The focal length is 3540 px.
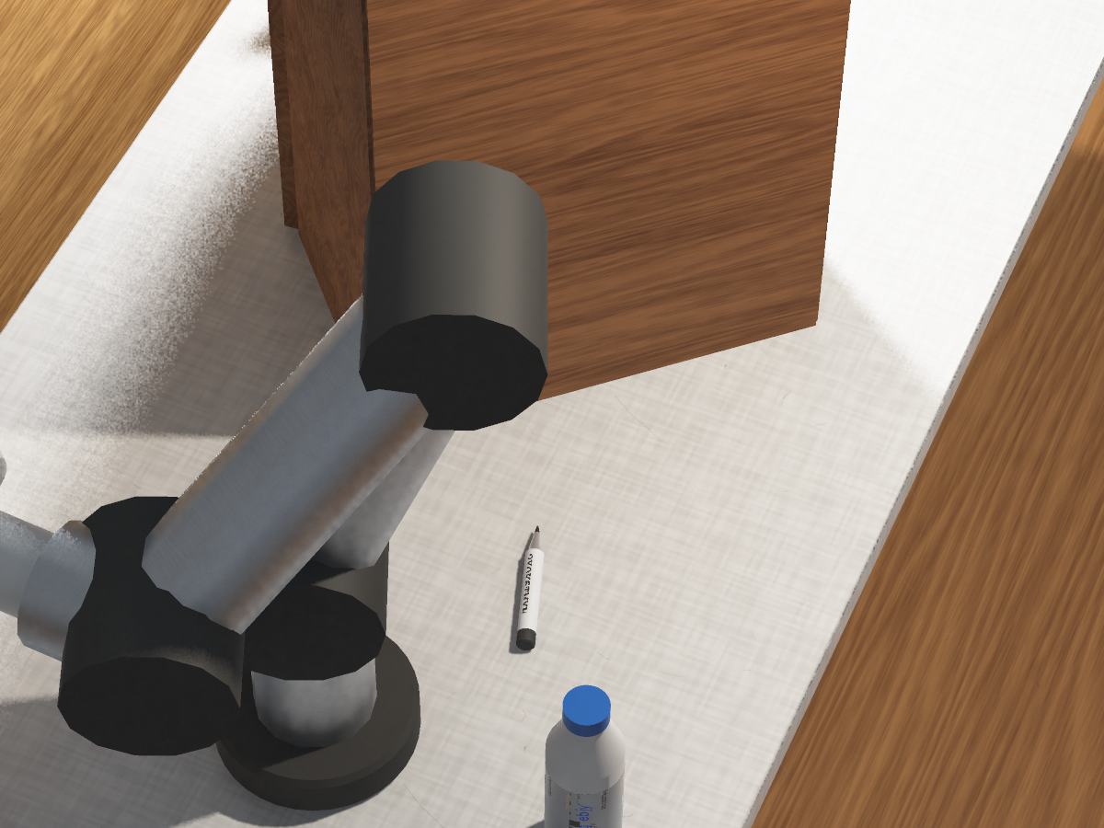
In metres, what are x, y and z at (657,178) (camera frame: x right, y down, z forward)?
(0.071, -0.160, 2.396)

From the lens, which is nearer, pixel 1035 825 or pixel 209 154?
pixel 209 154

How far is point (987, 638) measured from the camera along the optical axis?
10.345 ft

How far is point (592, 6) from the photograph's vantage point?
2.244 m

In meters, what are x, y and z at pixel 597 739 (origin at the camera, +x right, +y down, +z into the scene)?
(0.028, 0.202, 2.200)

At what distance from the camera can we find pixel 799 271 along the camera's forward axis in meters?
2.532

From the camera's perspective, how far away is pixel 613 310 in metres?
2.491

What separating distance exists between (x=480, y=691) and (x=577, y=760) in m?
0.193

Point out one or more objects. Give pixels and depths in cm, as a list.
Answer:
- bottle (584, 764): 220.8 cm

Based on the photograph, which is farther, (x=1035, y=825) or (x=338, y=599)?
(x=1035, y=825)

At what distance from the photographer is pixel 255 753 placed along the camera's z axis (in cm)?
231.4

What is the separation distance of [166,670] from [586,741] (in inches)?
12.07

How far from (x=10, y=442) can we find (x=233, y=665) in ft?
1.719

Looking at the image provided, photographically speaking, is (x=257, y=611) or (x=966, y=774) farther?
(x=966, y=774)

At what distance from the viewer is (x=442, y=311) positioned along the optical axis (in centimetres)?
194.3

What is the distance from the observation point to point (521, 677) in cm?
239.5

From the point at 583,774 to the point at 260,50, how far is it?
78.4 cm

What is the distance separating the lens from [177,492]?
8.165 ft
